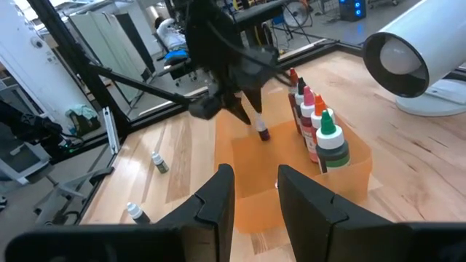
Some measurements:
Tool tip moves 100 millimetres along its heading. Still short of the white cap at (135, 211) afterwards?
yes

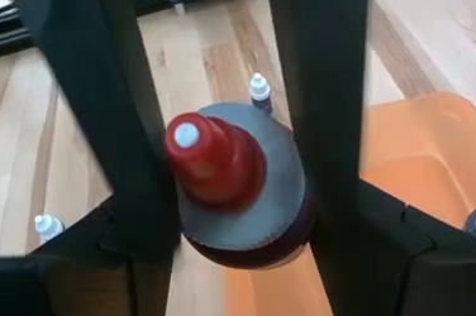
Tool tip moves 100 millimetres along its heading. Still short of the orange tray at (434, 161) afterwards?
yes

